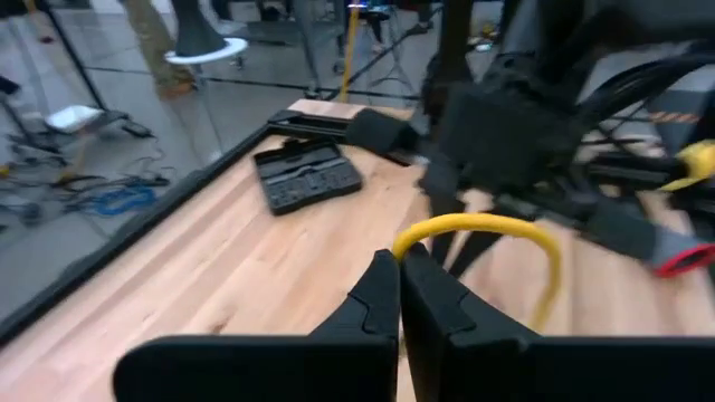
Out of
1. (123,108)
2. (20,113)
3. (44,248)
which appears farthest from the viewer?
(123,108)

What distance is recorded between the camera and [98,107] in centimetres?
267.4

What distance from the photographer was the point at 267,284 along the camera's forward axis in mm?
463

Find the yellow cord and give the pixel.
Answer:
(408,233)

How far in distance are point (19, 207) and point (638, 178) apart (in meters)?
2.68

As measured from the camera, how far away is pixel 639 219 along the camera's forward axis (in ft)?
0.59

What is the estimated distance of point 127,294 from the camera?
0.47m

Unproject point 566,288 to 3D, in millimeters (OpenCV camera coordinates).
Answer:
(242, 99, 421)

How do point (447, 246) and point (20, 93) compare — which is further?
point (20, 93)

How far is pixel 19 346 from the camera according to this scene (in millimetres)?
415

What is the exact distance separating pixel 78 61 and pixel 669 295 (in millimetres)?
3135

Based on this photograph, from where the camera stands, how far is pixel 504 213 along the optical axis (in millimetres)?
210

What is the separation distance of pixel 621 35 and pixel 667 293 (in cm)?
38.8

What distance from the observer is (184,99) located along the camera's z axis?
317.9 cm

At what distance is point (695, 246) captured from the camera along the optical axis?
1.373ft

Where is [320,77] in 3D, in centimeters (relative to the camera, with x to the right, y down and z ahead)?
(-33.6, -105.3, 300.5)

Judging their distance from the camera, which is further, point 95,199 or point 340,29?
point 340,29

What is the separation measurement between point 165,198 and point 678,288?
72.9cm
